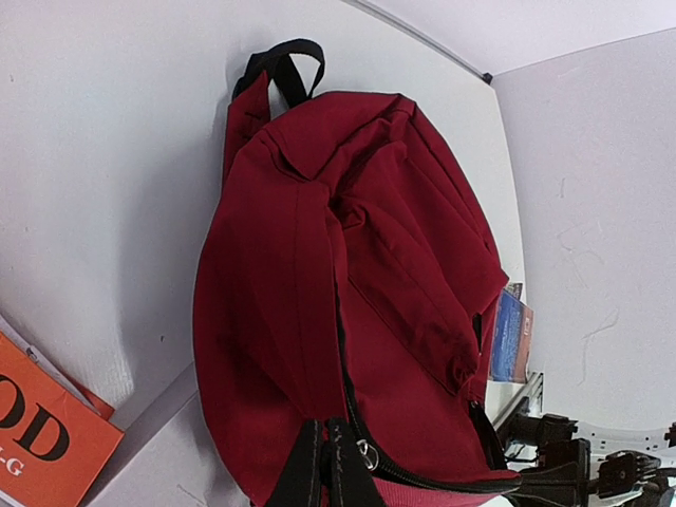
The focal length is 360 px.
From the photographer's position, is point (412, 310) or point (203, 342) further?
point (412, 310)

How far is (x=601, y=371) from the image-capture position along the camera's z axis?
24.93 inches

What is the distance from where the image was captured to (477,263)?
14.12 inches

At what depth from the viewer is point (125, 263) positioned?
0.219 meters

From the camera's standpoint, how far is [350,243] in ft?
0.942

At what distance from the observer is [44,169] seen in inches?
7.21

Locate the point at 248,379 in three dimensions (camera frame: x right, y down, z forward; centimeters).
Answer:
(-4.2, 7.0, 17.7)

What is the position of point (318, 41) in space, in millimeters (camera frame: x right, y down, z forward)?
(-12, -231, 360)

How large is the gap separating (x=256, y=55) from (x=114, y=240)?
0.195 m

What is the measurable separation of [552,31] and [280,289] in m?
0.736

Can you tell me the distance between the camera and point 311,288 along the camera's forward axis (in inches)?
6.85

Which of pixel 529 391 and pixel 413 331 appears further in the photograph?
pixel 529 391

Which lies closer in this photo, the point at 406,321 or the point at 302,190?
the point at 302,190

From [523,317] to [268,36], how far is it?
23.52 inches

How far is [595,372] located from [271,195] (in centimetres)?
85.1

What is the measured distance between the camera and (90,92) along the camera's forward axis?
20.4 centimetres

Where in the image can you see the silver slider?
[368, 455]

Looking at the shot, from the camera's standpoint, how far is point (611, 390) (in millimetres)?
612
